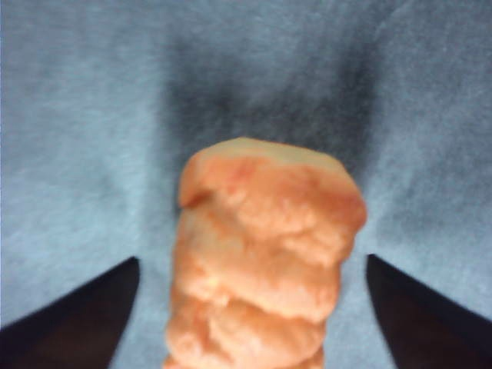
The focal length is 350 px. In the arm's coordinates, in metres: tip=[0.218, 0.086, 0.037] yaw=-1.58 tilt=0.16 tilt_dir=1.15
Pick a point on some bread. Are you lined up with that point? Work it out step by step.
Bread: pixel (265, 261)
Where the gripper would land: (254, 266)
Gap right in the image: about 0.006 m
Gap up in the image: about 0.019 m
Image right, in the arm's axes = (cos(yaw), sin(yaw)) = (cos(-1.58), sin(-1.58)) = (-0.009, -1.000)
Image up, in the arm's axes = (-sin(yaw), cos(yaw)) = (1.000, -0.009)
Move = gap right * image right + gap up * image up = 0.006 * (-0.009, -1.000) + 0.019 * (1.000, -0.009) = (0.019, -0.006) m
New position = tip + move = (0.218, 0.086) + (0.019, -0.006) = (0.237, 0.080) m
Length of the move = sqrt(0.019^2 + (-0.006)^2) = 0.01992 m
Lined up (within 0.02 m)? 0.01992 < 0.02, so yes
